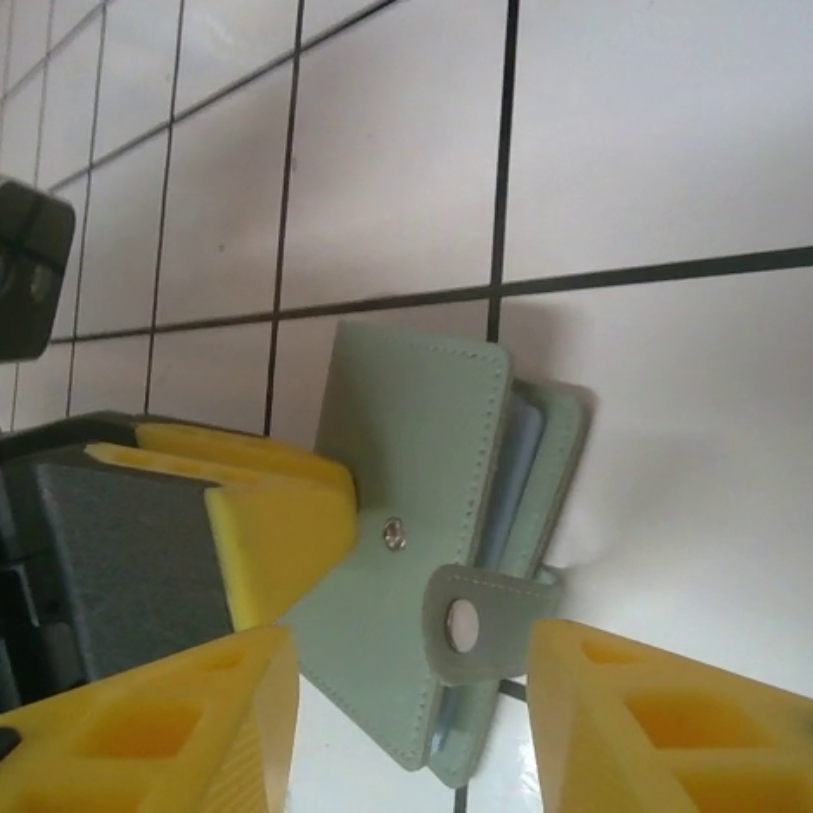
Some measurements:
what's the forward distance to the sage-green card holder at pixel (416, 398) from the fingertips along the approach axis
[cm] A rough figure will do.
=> Around 9cm
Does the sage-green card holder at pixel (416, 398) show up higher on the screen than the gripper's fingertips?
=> Yes
